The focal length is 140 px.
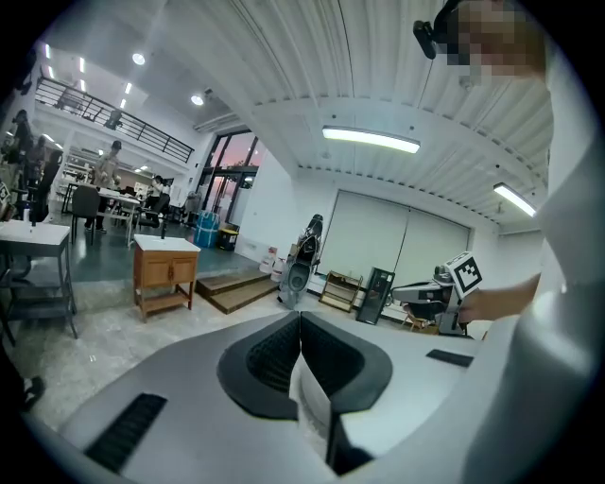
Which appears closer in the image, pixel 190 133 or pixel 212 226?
pixel 212 226

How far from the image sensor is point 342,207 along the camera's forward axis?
10.743ft

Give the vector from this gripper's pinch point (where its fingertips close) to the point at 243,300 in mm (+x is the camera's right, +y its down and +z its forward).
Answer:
(-835, 757, 1772)

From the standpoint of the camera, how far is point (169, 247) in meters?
1.08

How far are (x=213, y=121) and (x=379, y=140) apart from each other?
671.9cm

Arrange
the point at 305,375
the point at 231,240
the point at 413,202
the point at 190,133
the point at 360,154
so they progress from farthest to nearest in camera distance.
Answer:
the point at 190,133 > the point at 231,240 > the point at 413,202 > the point at 360,154 > the point at 305,375

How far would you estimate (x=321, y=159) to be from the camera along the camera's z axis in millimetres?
2764

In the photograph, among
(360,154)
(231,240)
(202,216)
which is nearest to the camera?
(360,154)

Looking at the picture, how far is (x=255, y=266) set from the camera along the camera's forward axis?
10.345 feet

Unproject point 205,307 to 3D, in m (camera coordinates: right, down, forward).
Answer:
(-1.211, 0.814, 1.522)

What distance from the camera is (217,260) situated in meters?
2.59

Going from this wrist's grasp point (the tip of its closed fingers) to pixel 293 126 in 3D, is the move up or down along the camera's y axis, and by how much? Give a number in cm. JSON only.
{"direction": "up", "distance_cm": 191.0}

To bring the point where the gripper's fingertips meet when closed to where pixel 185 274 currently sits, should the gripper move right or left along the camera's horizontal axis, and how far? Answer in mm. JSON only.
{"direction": "left", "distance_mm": 1205}

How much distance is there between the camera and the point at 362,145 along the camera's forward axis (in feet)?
6.36

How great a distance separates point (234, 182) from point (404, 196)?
5.12m

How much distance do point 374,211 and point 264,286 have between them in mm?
2914

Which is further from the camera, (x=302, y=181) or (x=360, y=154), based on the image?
(x=302, y=181)

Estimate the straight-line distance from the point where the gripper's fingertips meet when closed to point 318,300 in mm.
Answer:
3105

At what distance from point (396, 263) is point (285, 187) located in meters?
3.25

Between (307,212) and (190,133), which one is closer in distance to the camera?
(307,212)

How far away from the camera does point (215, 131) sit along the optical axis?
4808mm

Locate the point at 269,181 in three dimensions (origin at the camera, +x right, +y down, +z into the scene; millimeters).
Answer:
(-863, -1697, 3692)

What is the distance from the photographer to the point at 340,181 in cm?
315.1

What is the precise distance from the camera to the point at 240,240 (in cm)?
368.4

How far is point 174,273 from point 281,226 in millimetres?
2617

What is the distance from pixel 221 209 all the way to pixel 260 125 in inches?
142.80

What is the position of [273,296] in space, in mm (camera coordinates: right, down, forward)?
(-511, 977, 2522)
